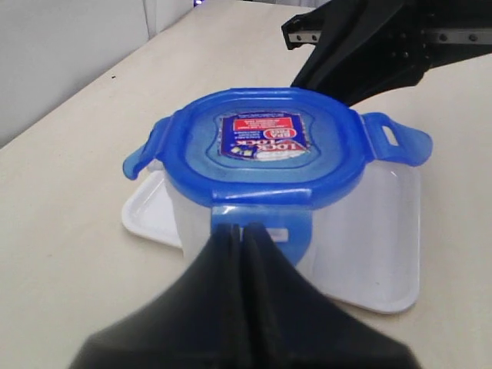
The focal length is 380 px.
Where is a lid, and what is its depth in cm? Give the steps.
Location: (265, 146)
Edges: (144, 144), (431, 151)
Apparent span = √((431 - 144)² + (151 - 144)²) = 287 px
True span ≈ 11.9 cm
Depth = focal length · true span / apparent span = 380 · 11.9 / 287 = 15.8 cm
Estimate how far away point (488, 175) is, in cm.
39.7
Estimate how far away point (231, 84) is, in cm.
56.2
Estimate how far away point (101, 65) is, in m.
0.59
